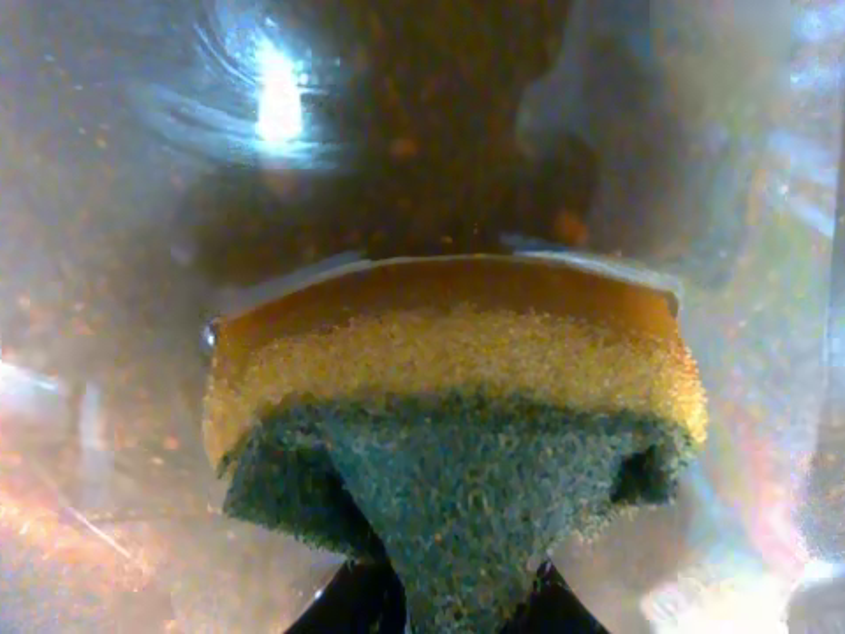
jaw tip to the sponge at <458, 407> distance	4.2 cm.
